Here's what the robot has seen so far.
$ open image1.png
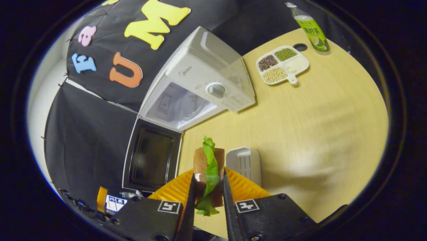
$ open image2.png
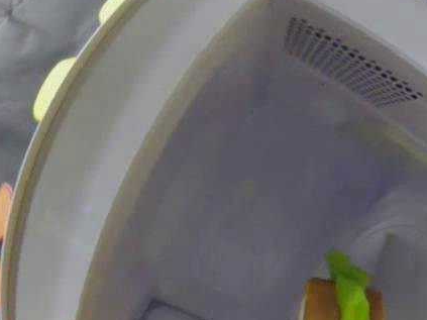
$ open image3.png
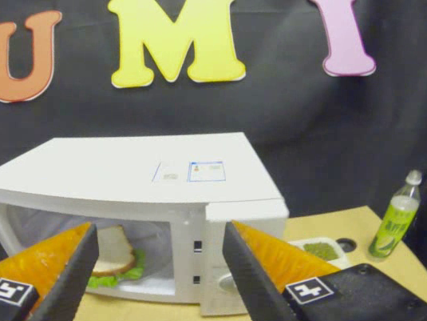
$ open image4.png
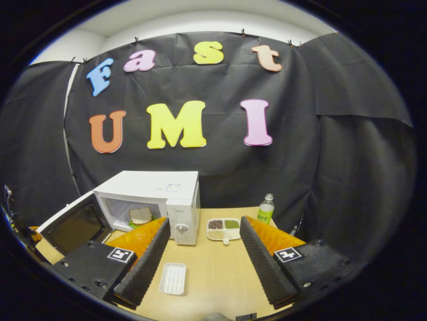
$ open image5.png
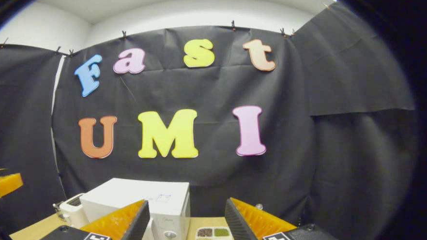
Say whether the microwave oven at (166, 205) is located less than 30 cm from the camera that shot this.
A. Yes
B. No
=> B
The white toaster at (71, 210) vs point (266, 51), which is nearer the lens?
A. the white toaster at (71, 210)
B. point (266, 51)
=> A
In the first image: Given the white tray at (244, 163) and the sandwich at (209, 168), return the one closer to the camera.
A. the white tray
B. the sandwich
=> B
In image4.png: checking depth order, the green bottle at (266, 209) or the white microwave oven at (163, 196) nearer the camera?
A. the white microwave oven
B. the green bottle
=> A
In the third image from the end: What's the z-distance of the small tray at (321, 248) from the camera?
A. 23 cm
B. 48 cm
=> B
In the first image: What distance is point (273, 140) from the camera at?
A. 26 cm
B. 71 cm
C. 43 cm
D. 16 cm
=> A
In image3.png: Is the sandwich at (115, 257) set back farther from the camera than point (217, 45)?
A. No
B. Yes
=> A
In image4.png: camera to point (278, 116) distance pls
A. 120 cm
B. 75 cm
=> B
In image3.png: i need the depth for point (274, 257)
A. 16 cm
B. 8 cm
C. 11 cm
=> C
